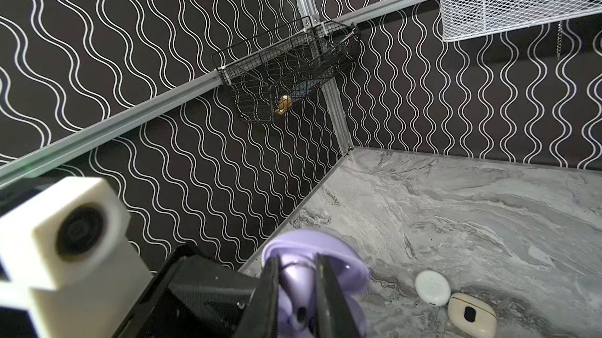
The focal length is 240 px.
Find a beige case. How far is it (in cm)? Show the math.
Pixel: (470, 313)
Endpoints: (465, 332), (479, 300)
Apparent size = √((479 − 465)² + (332 − 300)²) = 35 px
Physical size ≈ 4.5 cm
Depth = focal length × physical size / apparent size = 240 × 4.5 / 35 = 30.9 cm
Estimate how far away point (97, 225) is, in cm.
10.4
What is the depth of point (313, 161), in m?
0.79
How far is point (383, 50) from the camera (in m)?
0.66
